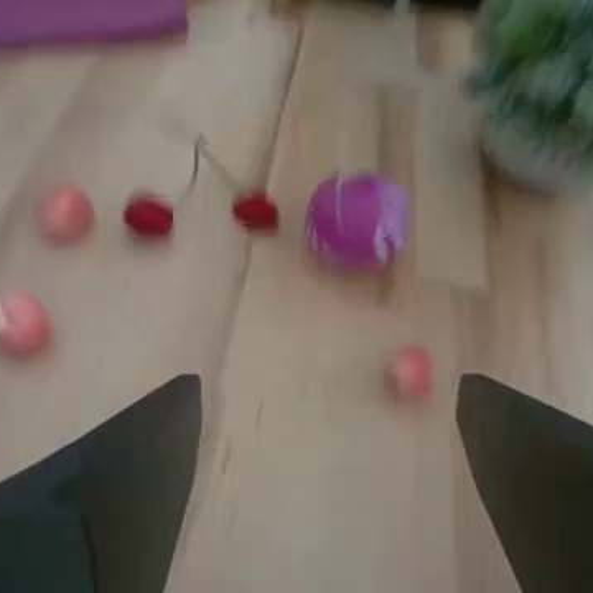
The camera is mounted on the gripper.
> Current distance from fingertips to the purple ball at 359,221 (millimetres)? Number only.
174
